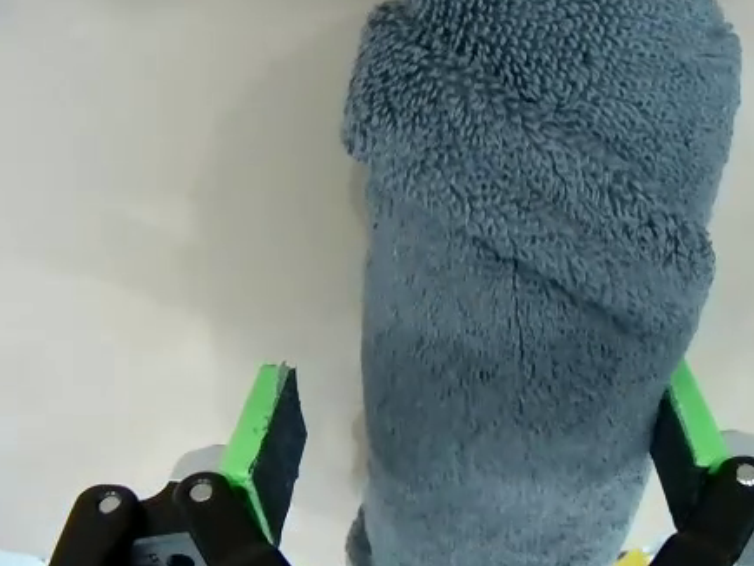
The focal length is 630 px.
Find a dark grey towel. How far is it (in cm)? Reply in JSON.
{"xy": [542, 297], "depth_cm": 10.9}
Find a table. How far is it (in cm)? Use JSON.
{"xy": [117, 209], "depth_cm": 15.2}
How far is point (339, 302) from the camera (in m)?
0.175
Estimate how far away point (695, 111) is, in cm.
10.7
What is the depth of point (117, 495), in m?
0.093
